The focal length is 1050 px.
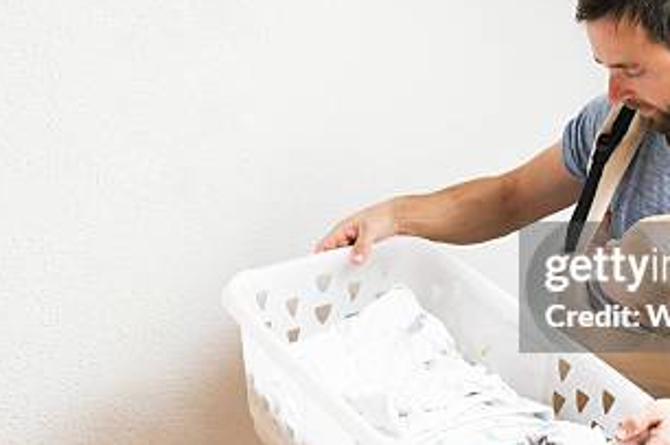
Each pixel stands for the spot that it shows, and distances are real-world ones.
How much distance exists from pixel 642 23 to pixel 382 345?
1.66 ft

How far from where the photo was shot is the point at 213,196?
146 cm

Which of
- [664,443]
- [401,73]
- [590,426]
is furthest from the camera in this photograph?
[401,73]

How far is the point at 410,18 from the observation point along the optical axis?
1588mm

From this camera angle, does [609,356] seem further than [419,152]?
No

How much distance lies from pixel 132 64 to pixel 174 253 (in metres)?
0.28

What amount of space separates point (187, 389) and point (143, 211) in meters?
0.29

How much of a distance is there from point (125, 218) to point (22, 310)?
0.17 metres

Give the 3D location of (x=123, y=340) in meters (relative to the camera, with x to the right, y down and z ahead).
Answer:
(-0.28, 0.16, 1.44)

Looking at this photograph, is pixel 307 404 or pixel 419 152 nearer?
pixel 307 404

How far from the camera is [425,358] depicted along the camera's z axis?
1280 mm

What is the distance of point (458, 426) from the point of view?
3.85 feet

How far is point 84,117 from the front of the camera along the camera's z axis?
129 cm

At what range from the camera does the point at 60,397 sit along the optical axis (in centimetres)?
141

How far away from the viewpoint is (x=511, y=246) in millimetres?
1979

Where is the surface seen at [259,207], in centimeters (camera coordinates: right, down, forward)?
(-11, -2, 152)

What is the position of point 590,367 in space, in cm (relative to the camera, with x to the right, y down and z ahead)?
(31, 18, 128)

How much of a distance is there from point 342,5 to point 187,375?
57 cm

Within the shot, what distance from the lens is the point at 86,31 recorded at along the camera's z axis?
125cm

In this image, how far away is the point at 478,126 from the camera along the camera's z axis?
179cm

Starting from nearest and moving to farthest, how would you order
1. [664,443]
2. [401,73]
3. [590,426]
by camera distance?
[664,443] < [590,426] < [401,73]

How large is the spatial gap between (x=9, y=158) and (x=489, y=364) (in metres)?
0.69

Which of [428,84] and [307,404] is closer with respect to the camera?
[307,404]
